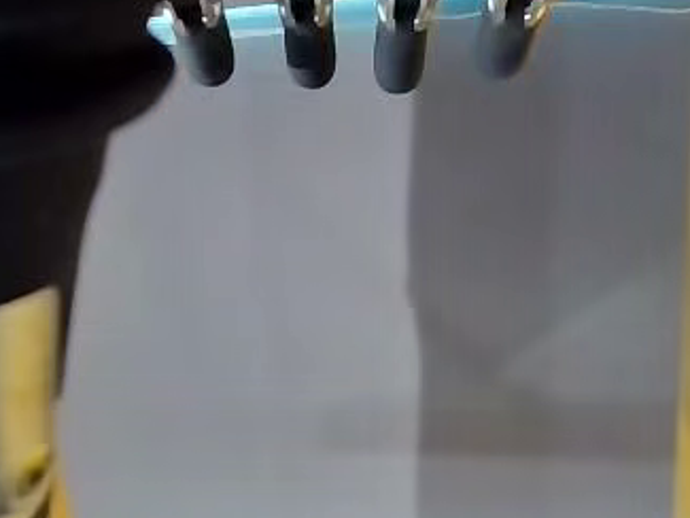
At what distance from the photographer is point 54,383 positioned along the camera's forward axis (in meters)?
0.09

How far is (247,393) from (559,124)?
20.11 inches

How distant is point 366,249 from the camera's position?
80.9 centimetres

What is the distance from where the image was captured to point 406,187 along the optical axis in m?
0.78

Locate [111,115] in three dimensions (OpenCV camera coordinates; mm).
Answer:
(-24, -15, 67)

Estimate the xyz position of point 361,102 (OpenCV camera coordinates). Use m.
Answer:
(0.019, -0.181, 0.769)

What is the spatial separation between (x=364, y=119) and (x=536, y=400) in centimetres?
39.1

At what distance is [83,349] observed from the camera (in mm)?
920

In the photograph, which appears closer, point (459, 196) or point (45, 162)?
point (45, 162)

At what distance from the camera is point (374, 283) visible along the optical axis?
817mm

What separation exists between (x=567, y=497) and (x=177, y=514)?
0.53m

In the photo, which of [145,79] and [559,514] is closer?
[145,79]

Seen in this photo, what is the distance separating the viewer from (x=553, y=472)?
83.3cm

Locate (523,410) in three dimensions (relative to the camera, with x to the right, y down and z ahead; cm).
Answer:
(21.4, 18.2, 82.1)

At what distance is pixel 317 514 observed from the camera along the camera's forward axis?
0.91m

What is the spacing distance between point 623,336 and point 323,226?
36.7 centimetres

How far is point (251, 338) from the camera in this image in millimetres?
867

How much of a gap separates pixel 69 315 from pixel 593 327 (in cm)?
76.9

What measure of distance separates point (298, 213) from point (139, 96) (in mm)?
747

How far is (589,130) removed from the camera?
2.399 feet

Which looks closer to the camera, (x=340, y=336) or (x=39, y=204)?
(x=39, y=204)
